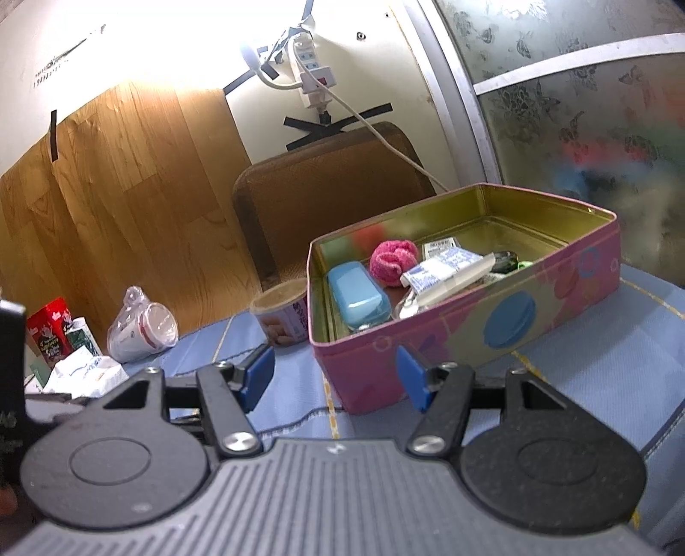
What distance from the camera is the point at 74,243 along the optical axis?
0.529m

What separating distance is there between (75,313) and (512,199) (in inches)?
35.34

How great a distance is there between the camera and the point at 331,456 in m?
0.054

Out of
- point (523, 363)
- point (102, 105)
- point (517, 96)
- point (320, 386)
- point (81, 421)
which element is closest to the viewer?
point (81, 421)

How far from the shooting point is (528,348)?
0.218 metres

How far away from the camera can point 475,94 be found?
20.51 inches

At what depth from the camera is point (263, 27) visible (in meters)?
0.496

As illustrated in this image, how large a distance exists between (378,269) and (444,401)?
0.326 m

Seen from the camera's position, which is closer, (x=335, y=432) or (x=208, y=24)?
(x=335, y=432)

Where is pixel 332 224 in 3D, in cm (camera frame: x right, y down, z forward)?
(-0.2, -9.4, 58.6)

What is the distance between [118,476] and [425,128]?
2.345ft

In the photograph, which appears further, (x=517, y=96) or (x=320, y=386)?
(x=517, y=96)

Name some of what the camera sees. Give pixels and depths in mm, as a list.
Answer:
- blue case [357,295]: 337 mm
- pink tin box [471,325]: 210 mm
- pink fuzzy ball [394,259]: 382 mm
- tan lid [282,296]: 385 mm
- white tissue pack [85,372]: 352 mm

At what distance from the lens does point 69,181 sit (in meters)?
0.489

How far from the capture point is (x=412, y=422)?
0.674ft

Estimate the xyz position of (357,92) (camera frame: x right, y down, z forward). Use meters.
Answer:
(0.050, -0.372, 0.571)

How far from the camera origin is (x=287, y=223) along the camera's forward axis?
0.578m

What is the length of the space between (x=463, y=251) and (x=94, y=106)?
0.728m
